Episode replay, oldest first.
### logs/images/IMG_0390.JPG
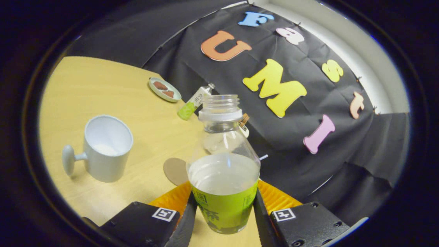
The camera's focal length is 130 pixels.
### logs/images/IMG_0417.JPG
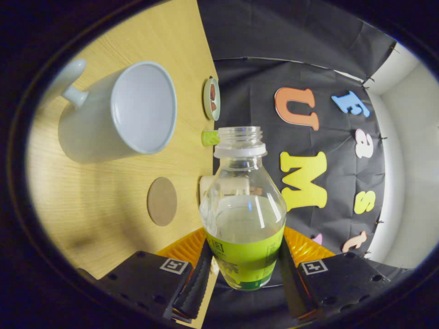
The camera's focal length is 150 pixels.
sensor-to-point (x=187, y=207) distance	36.7 cm
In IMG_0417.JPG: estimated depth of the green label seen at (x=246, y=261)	8.6 cm
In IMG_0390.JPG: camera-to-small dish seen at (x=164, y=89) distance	57.3 cm
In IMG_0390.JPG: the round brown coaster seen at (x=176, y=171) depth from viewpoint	28.2 cm
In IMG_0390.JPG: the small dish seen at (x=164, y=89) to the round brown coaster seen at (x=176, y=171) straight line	47.8 cm
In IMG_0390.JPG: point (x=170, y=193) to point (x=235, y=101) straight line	11.7 cm
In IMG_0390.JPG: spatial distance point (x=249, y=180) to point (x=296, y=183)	87.1 cm
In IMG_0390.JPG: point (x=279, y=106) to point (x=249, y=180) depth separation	59.0 cm
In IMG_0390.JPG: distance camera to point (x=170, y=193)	9.9 cm
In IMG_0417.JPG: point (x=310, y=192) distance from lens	67.4 cm
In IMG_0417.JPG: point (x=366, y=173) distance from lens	62.4 cm
